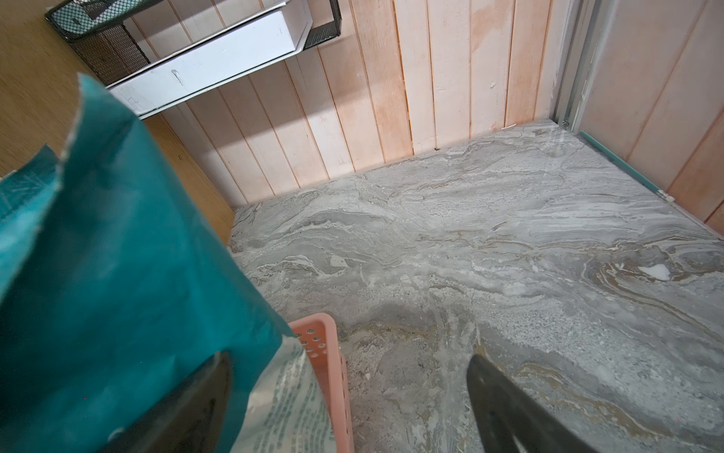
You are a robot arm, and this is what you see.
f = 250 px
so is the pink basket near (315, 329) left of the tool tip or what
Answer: yes
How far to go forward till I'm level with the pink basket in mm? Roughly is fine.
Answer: Around 130mm to go.
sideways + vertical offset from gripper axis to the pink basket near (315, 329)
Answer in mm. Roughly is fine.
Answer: You'd move 36mm left and 125mm down.
